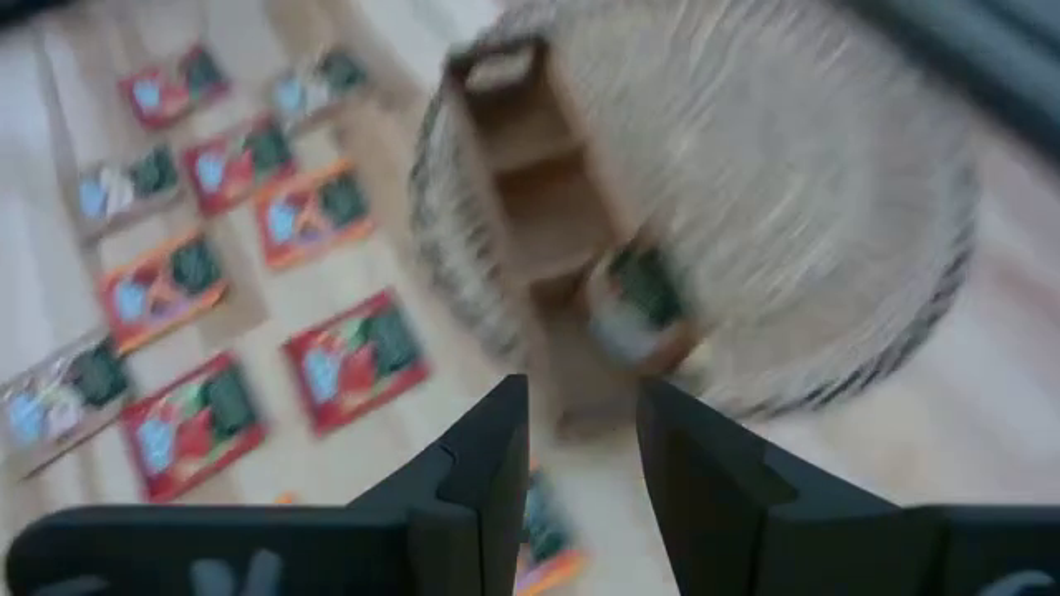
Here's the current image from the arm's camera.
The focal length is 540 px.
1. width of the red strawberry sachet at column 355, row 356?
About 7.4 centimetres, judging by the image.
